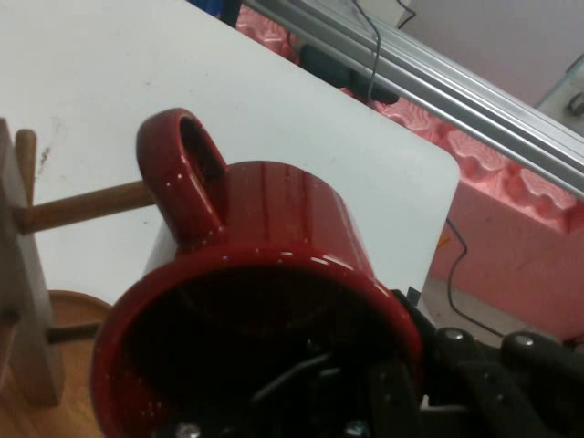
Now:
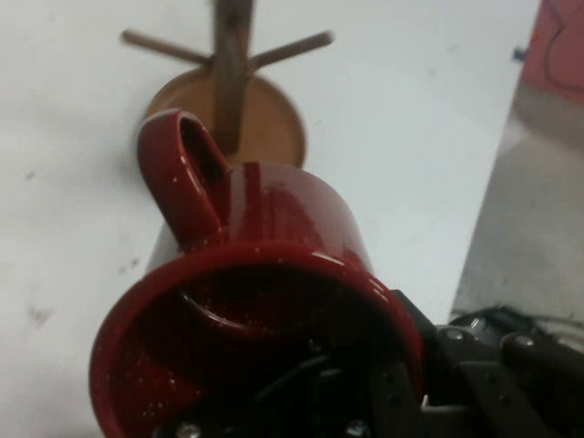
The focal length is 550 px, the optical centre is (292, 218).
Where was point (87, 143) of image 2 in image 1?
out of view
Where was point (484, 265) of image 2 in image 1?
out of view
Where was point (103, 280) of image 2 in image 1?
out of view
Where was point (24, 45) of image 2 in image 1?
out of view
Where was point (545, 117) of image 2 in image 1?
[455, 317]
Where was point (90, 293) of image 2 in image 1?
out of view
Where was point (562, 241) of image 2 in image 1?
out of view
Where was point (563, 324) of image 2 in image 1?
out of view
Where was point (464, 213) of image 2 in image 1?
out of view
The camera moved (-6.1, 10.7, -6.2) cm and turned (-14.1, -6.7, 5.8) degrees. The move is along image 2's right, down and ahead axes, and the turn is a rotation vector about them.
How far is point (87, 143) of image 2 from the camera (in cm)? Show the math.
In image 1: out of view, so can't triangulate
Depth by eye ≈ 49.8 cm
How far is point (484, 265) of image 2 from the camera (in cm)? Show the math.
In image 1: out of view, so can't triangulate
Depth by eye ≈ 118.4 cm
